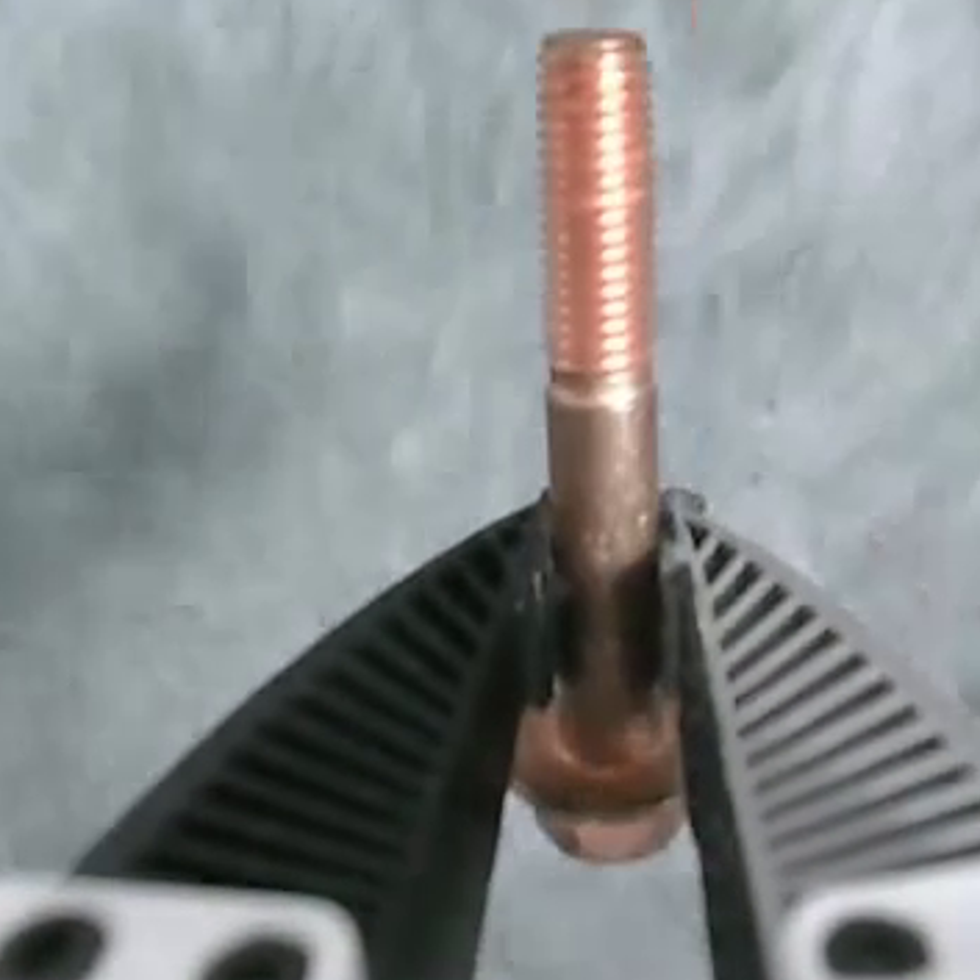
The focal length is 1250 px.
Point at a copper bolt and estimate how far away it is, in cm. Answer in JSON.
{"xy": [595, 229], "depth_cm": 11.8}
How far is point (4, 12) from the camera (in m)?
0.21
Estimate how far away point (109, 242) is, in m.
0.22
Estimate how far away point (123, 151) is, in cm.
21.4
